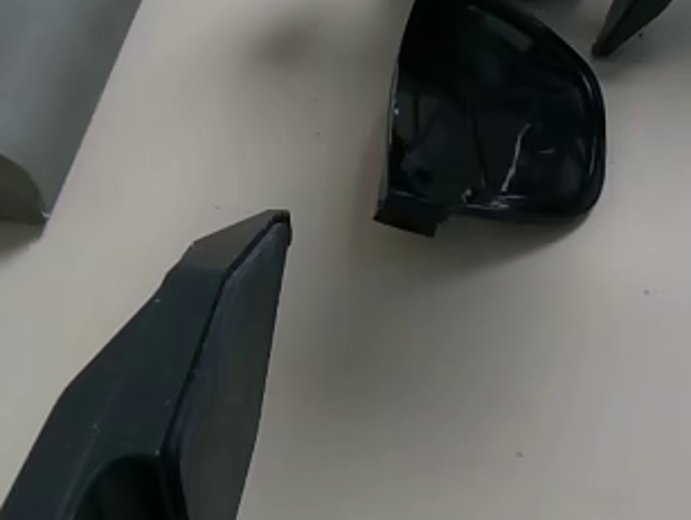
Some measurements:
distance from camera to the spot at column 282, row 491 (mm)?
The depth of the spot at column 282, row 491 is 190 mm.
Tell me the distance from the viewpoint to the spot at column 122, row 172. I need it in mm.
The spot at column 122, row 172 is at a depth of 241 mm.
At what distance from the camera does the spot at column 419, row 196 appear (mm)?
The range from the camera to the spot at column 419, row 196 is 209 mm.
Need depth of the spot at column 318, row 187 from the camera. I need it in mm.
The distance from the camera to the spot at column 318, row 187 is 234 mm.
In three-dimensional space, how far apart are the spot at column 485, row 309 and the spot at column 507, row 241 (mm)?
The vector from the spot at column 485, row 309 to the spot at column 507, row 241 has a length of 21 mm.
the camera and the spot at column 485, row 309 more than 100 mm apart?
yes
